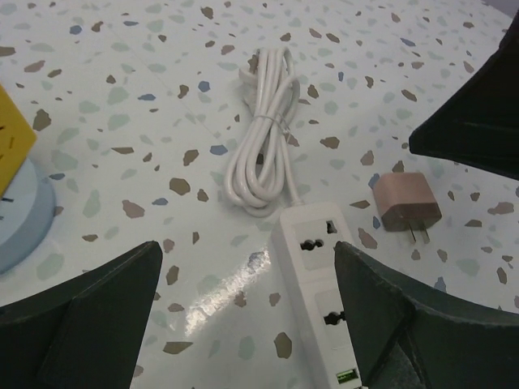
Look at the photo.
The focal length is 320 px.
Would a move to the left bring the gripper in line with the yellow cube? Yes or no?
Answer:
Yes
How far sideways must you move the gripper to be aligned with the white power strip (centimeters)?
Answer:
Right by 3.8 centimetres
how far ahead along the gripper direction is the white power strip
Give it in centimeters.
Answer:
About 5.0 centimetres
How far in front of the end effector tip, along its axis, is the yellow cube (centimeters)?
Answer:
About 9.0 centimetres
